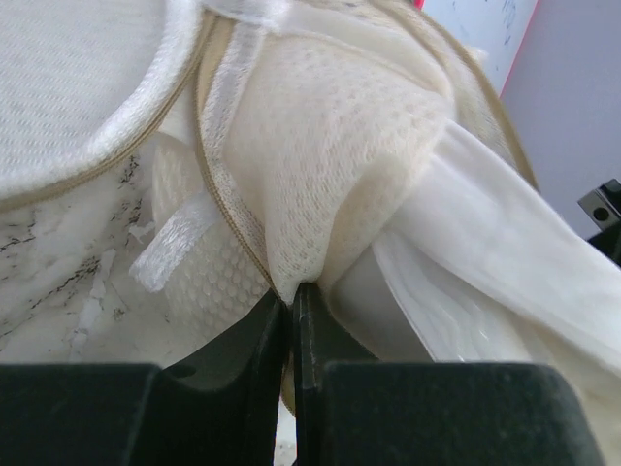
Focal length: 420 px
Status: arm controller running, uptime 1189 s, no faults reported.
Please report the distance between the lens and the point at (497,252). Somewhere near 100mm.
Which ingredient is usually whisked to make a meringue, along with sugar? Egg whites
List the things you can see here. White and cream fabric with tan edging, dark gripper jaws, a marble-patterned surface and a small black object at the right edge.
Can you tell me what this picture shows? A close-up of dark gripper jaws at a bunched-up piece of white and cream fabric with tan edging, above a marble-patterned surface.
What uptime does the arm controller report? The arm controller reports an uptime of 1189 s.
Can you see whether the spot at pixel (589,33) or the spot at pixel (537,161) is farther from the camera? It's the spot at pixel (537,161).
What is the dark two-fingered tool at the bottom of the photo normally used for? It is used for gripping and picking things up.
